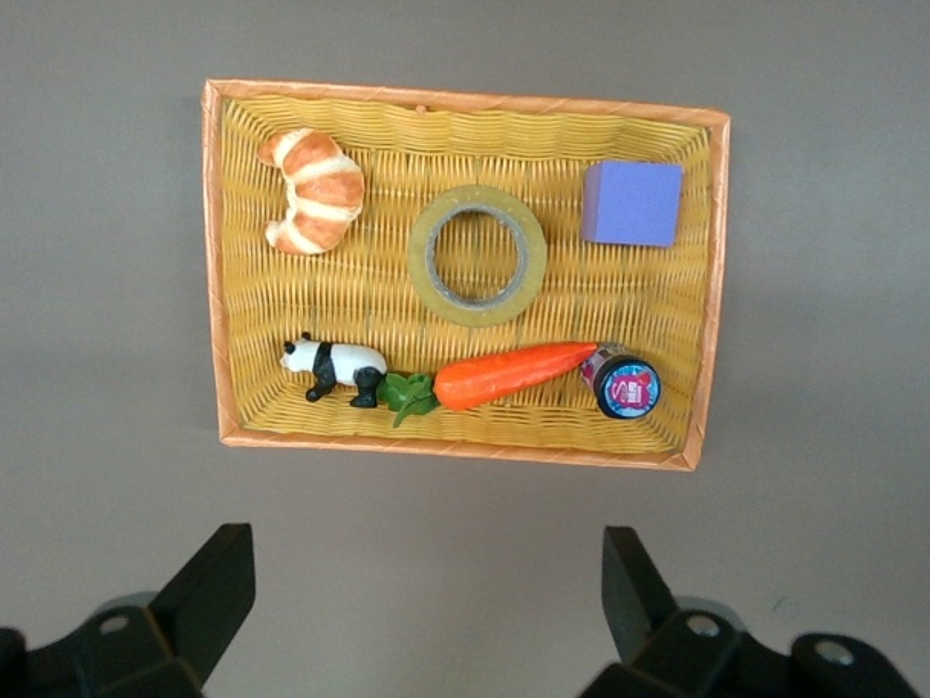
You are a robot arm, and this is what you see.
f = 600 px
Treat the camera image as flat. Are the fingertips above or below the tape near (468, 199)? In the camera image, the fingertips are below the tape near (468, 199).
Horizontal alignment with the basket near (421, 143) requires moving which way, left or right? I'm going with left.
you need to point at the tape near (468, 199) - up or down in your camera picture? Up.
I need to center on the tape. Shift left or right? It's right for the tape.
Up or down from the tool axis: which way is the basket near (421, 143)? It's up.
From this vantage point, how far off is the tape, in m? 0.458 metres, roughly.
